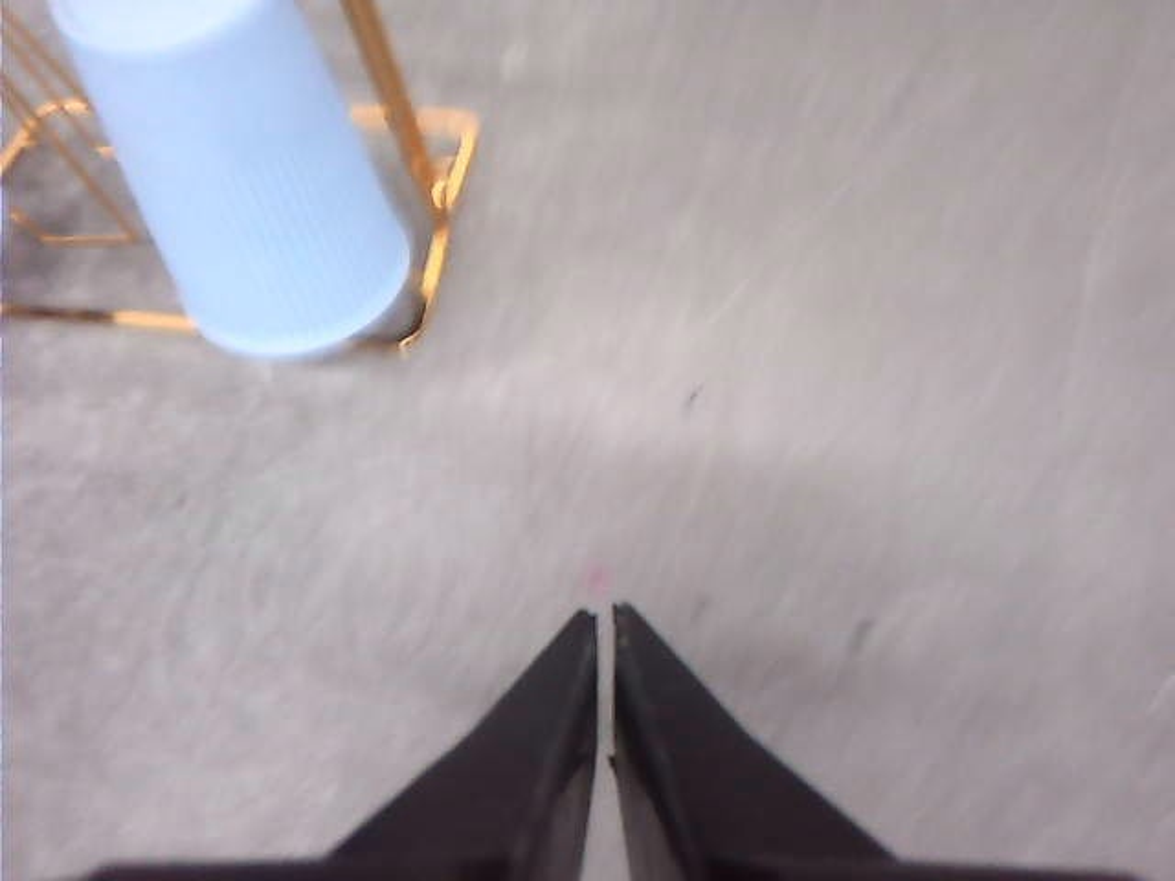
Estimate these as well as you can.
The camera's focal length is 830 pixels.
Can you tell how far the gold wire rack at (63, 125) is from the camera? 415 millimeters
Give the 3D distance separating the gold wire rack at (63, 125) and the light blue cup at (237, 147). 261 millimeters
